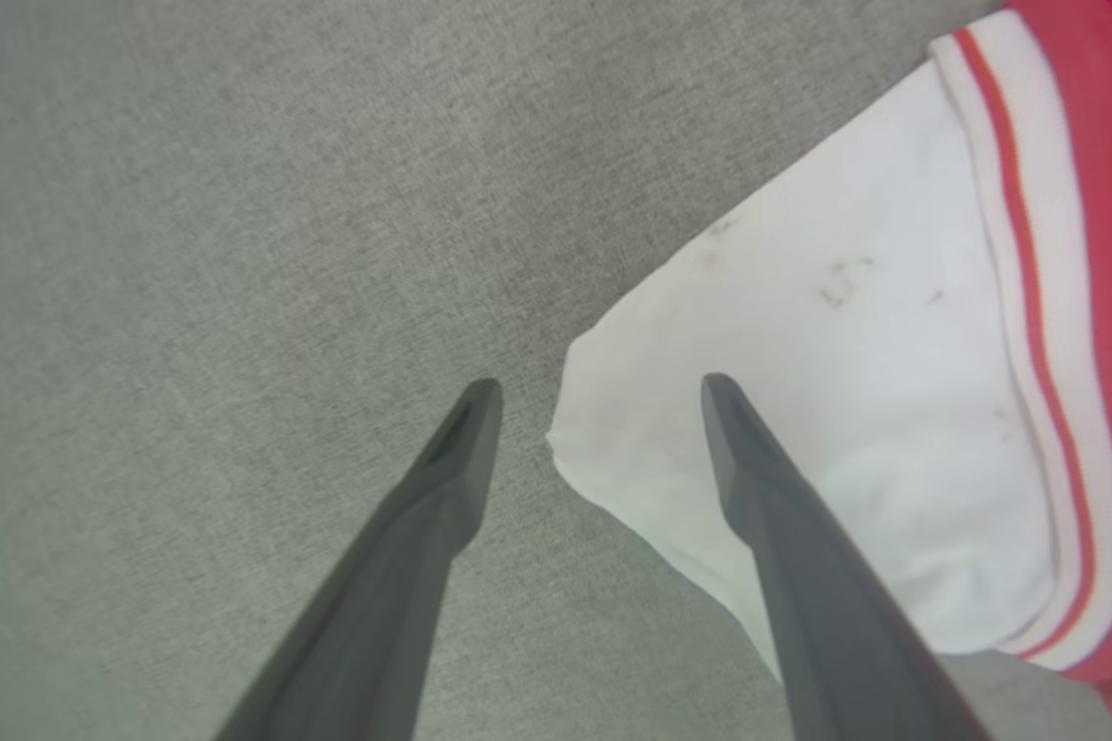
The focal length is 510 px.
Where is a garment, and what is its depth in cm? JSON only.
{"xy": [827, 300], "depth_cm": 12.1}
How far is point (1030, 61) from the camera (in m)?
0.110
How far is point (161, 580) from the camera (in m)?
0.150
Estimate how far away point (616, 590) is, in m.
0.137
